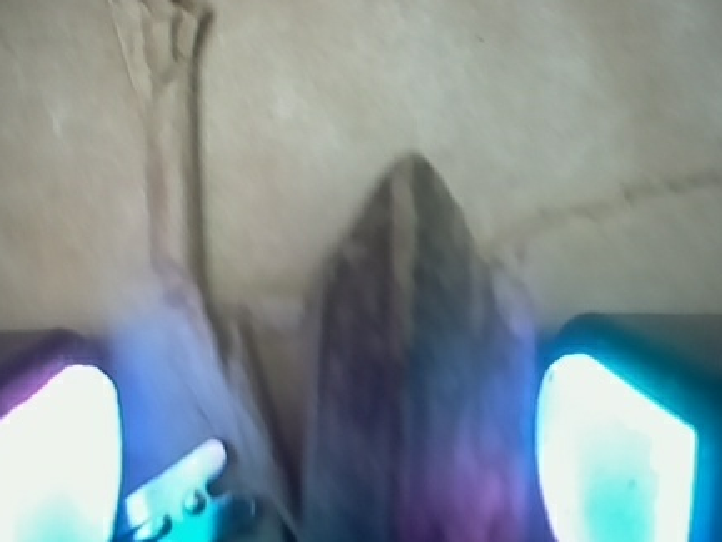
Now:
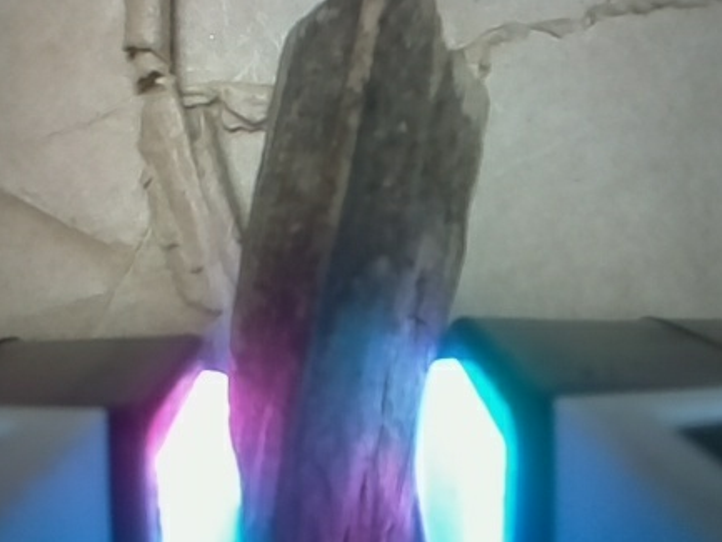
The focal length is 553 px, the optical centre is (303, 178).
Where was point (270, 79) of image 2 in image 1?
[302, 286]
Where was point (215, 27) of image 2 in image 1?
[243, 229]
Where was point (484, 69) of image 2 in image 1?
[524, 258]
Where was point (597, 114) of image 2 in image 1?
[638, 302]
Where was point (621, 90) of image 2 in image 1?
[661, 275]
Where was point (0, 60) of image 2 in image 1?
[20, 271]
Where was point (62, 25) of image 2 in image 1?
[83, 232]
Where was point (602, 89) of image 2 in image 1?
[642, 275]
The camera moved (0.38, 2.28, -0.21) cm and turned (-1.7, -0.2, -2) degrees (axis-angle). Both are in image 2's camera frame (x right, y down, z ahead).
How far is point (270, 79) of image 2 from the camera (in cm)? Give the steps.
In image 1: (302, 286)
Lens distortion: small
Corrected for the turn = (302, 286) rotated by (1.7, 0.2, 2) degrees = (300, 269)
Shift in y = 269 - 79 = 190 px
Pixels from centre = 269 - 178 = 91 px
Depth = (focal length * move down - pixels from centre * move ahead) / shift = (553 * 2.28 - 91 * (-0.21)) / 190 = (1260.84 - (-19.11)) / 190 = 1279.95 / 190 = 6.7 cm
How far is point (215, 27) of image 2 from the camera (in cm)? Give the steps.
In image 1: (243, 229)
Lens distortion: small
Corrected for the turn = (243, 229) rotated by (1.7, 0.2, 2) degrees = (244, 210)
Shift in y = 210 - 27 = 183 px
Pixels from centre = 210 - 178 = 32 px
Depth = (focal length * move down - pixels from centre * move ahead) / shift = (553 * 2.28 - 32 * (-0.21)) / 183 = (1260.84 - (-6.72)) / 183 = 1267.56 / 183 = 6.9 cm
